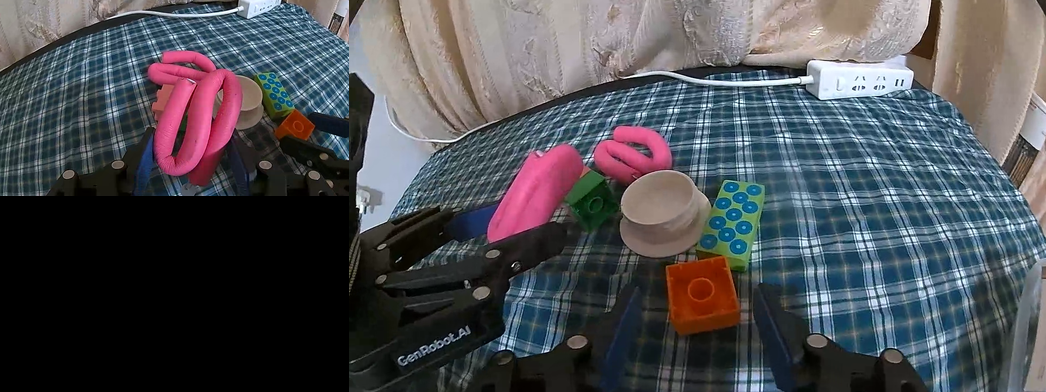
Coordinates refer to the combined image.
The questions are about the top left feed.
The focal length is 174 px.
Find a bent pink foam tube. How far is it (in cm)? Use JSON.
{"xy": [198, 115], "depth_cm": 10.0}
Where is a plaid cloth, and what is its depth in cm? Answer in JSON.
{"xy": [63, 107], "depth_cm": 18.4}
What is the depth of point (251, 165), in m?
0.077
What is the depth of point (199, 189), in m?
0.129
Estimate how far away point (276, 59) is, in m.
0.251
